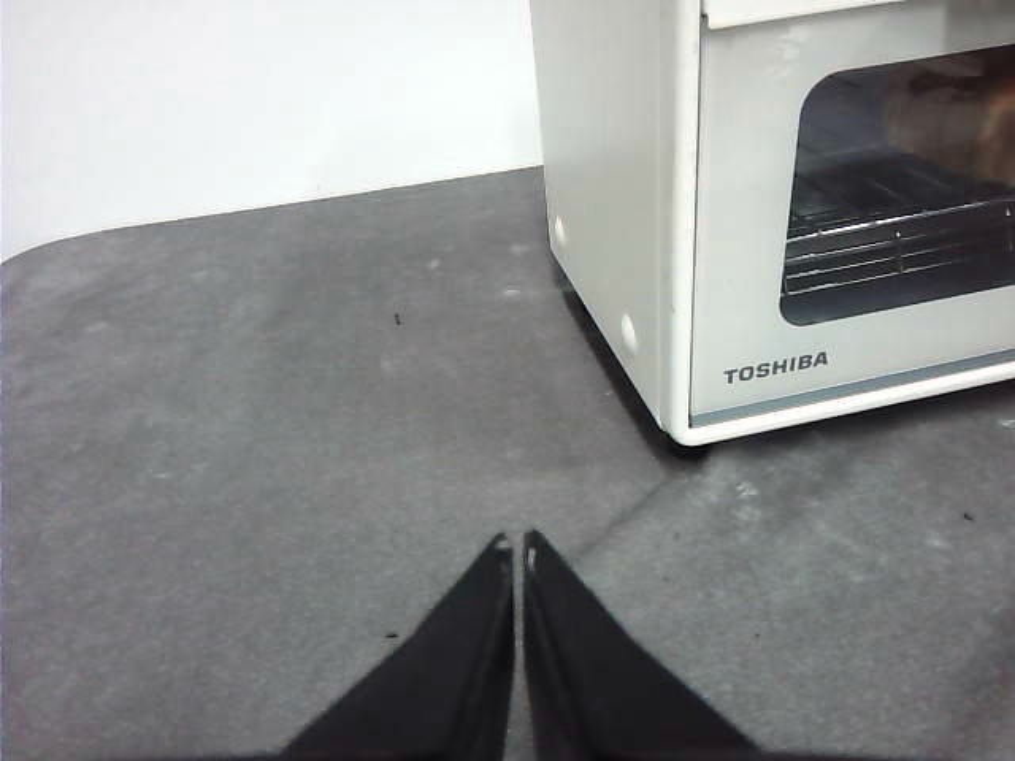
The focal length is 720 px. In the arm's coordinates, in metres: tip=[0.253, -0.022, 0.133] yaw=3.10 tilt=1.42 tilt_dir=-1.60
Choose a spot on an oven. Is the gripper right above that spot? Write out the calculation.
Oven: at (746, 238)
Going straight down, the gripper lands: below the image
Error right in the image: about 0.078 m
Error up in the image: about 0.130 m
Image right, in the arm's axes = (cos(yaw), sin(yaw)) = (cos(3.10), sin(3.10)) = (-0.999, 0.042)
Image up, in the arm's axes = (-sin(yaw), cos(yaw)) = (-0.042, -0.999)
Move = error right * image right + error up * image up = 0.078 * (-0.999, 0.042) + 0.130 * (-0.042, -0.999) = (-0.083, -0.127) m
New position = tip + move = (0.253, -0.022) + (-0.083, -0.127) = (0.170, -0.149) m
Distance to move = sqrt((-0.083)^2 + (-0.127)^2) = 0.152 m
Lined up (within 0.02 m)? 0.152 >= 0.02, so no
